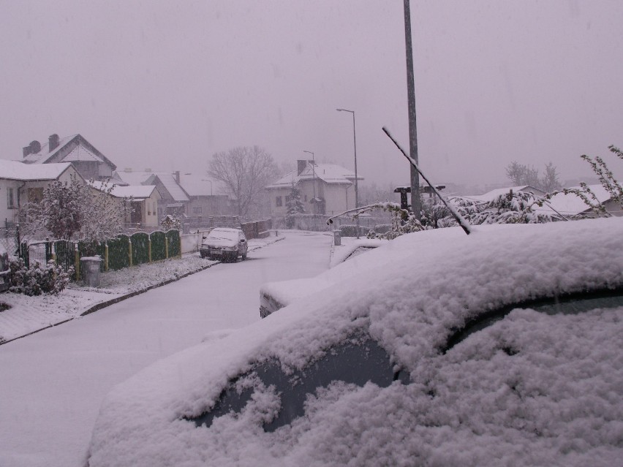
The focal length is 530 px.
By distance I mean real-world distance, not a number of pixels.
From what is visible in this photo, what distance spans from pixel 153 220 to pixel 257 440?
51655 millimetres

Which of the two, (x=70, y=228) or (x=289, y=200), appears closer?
(x=70, y=228)

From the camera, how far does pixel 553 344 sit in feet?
4.43

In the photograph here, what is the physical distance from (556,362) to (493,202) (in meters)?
10.1

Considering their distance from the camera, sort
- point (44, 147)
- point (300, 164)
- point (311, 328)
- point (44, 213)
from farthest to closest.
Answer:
point (300, 164)
point (44, 147)
point (44, 213)
point (311, 328)

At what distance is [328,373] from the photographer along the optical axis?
65.1 inches

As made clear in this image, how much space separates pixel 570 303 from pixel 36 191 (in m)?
38.6

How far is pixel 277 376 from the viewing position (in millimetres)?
1765

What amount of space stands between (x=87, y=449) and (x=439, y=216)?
1122 centimetres

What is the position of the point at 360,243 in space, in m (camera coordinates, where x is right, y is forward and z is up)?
(0.75, 8.20, -0.16)

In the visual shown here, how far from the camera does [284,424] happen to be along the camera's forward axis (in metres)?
1.65

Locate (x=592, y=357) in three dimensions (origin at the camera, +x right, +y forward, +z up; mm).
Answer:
(691, 1298, -305)

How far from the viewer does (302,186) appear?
73.0 meters

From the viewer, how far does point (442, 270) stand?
163 centimetres

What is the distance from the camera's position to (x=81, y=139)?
190 feet

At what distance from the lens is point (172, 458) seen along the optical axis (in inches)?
68.0

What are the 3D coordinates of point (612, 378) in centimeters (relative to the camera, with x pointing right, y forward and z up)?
(72, 126, -35)

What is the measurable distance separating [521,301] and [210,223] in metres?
63.9

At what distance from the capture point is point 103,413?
7.22 feet

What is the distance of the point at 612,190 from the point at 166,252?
64.8ft

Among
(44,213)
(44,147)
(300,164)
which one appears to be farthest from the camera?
(300,164)

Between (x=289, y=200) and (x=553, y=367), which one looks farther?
(x=289, y=200)

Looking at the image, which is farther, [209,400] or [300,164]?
[300,164]
